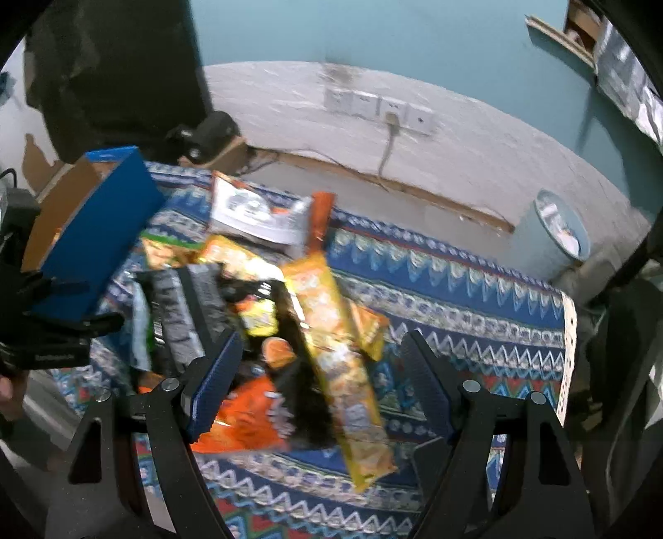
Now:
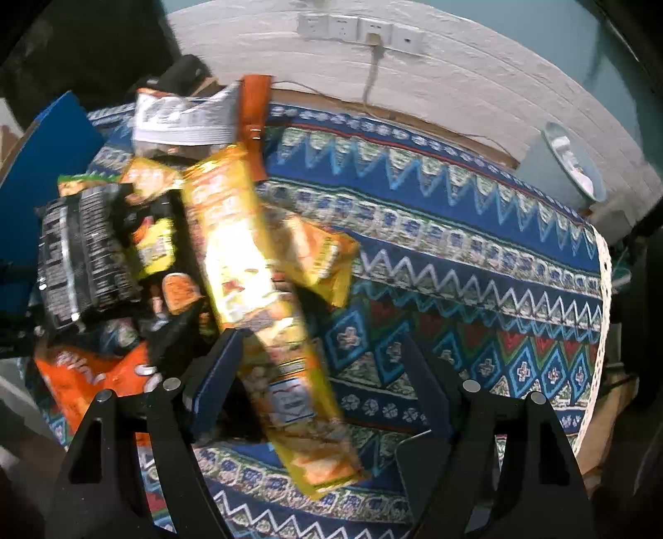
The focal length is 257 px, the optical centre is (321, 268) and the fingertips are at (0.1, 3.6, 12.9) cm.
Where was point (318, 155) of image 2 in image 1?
[361, 254]
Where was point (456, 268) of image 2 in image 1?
[451, 334]
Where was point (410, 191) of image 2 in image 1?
[423, 283]
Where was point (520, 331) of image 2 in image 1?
[496, 374]
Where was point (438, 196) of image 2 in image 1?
[442, 285]
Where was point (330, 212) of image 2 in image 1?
[369, 297]
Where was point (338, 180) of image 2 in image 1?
[375, 274]
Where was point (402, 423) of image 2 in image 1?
[415, 436]
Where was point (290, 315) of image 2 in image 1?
[359, 366]
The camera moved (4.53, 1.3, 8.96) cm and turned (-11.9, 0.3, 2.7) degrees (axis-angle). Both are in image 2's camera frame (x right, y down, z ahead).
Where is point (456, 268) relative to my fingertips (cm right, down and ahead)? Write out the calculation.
In image 1: (451, 334)
Lens distortion: too large to triangulate
Estimated depth: about 17.0 cm
Right of the camera: about 10.0 cm
Down from the camera: about 0.0 cm
Offset = (right, down, depth) - fingertips = (10.0, 0.0, 17.0) - (0.1, 3.6, 12.9) = (9.9, -3.6, 4.1) cm
If I closed now, would that point be between the fingertips? no
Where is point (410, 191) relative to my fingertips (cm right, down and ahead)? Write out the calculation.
In image 1: (423, 283)
Lens distortion: too large to triangulate
Estimated depth: about 18.0 cm
Right of the camera: about 6.8 cm
Down from the camera: about -5.8 cm
Offset = (right, down, depth) - fingertips = (6.8, -5.8, 18.0) - (0.1, 3.6, 12.9) = (6.7, -9.4, 5.1) cm
If I closed now, would that point be between the fingertips? no
